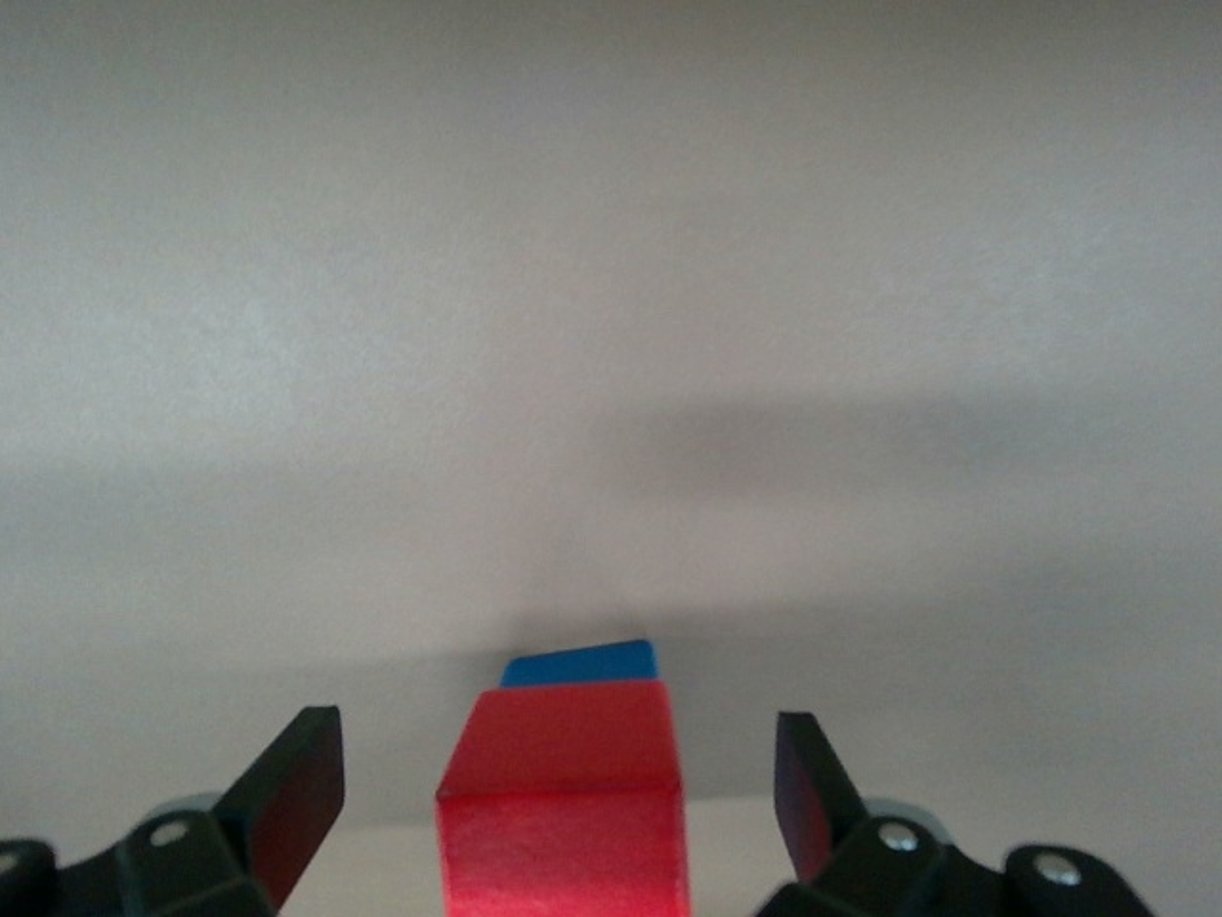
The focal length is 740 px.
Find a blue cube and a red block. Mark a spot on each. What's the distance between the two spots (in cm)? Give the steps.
Blue cube: at (583, 665), depth ≈ 23.1 cm
Red block: at (564, 805), depth ≈ 16.1 cm
Offset across the image ≈ 1.1 cm
Depth offset = 23.1 - 16.1 = 7.0 cm
Total distance = sqrt(offset across the image^2 + depth offset^2) = sqrt(1.1^2 + 7.0^2) = 7.1 cm
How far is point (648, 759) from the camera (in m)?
0.171
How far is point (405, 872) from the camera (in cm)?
25.3
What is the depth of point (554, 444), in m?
0.236
